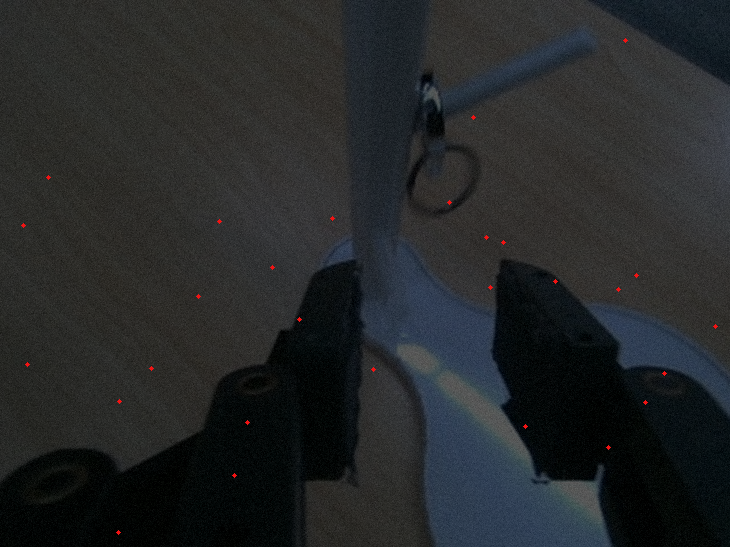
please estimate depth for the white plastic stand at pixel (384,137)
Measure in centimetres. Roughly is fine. From the look of it, the white plastic stand at pixel (384,137) is 14 cm from the camera.
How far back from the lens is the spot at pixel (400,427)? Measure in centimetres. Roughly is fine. The spot at pixel (400,427) lies at roughly 24 cm from the camera.
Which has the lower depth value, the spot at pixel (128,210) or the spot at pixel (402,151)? Out of the spot at pixel (128,210) and the spot at pixel (402,151), closest to the camera is the spot at pixel (402,151).
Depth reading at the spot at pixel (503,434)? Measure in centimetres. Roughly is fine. Seen from the camera, the spot at pixel (503,434) lies at a depth of 23 cm.
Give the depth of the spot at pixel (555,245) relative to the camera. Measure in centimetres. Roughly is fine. Along the camera's viewing axis, the spot at pixel (555,245) is 28 cm out.
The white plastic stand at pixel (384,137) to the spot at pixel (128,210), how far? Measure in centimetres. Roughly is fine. distance from the white plastic stand at pixel (384,137) to the spot at pixel (128,210) is roughly 20 cm
